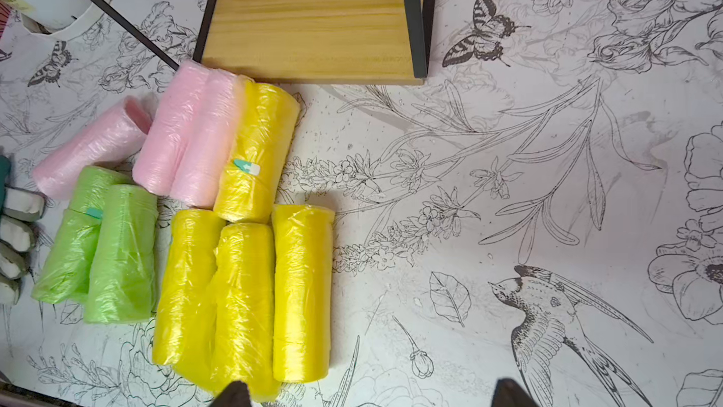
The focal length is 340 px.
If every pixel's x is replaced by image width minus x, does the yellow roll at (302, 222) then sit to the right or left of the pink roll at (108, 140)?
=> left
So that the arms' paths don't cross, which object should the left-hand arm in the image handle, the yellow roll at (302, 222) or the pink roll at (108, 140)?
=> the pink roll
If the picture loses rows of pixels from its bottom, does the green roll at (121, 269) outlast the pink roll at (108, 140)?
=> no
